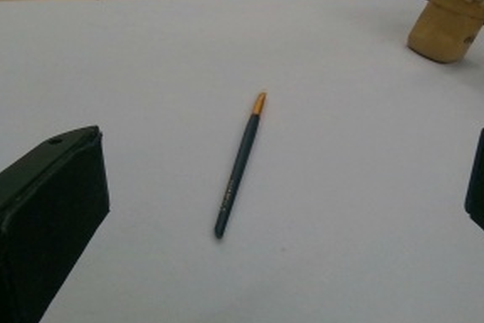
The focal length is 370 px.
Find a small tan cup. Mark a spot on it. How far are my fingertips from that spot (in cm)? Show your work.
Where the fingertips would meet: at (281, 153), depth ≈ 11.2 cm
Small tan cup: at (449, 21), depth ≈ 41.5 cm
Forward = object depth - fingertip depth = 41.5 - 11.2 = 30.3 cm
Right of the fingertips ≈ 22.2 cm
Down from the fingertips ≈ -13.4 cm
Distance = sqrt(forward^2 + right^2 + down^2) = sqrt(30.3^2 + 22.2^2 + (-13.4)^2) = 39.9 cm
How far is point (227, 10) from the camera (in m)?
0.44
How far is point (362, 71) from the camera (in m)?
0.37
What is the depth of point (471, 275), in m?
0.19
